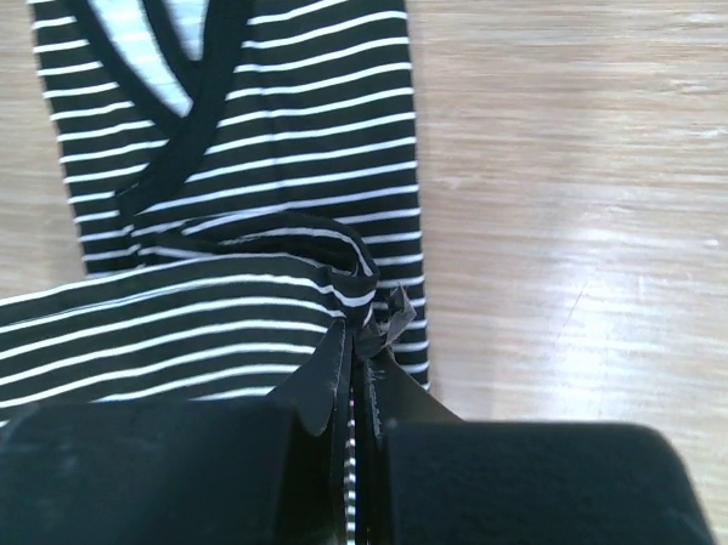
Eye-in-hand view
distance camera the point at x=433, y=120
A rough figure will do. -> 8 in.
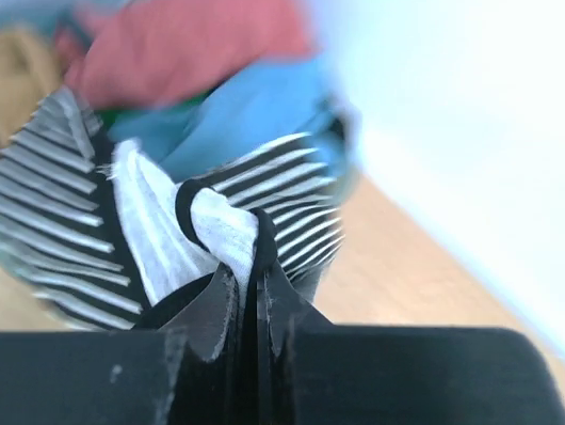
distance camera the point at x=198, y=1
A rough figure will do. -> 15 in.
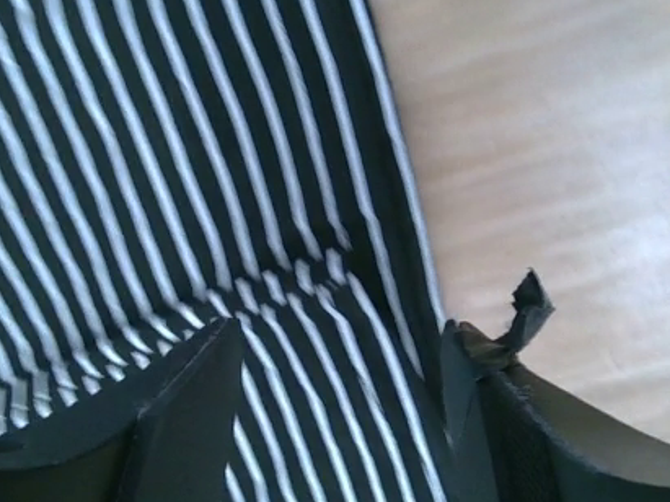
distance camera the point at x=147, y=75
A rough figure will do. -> 7 in.
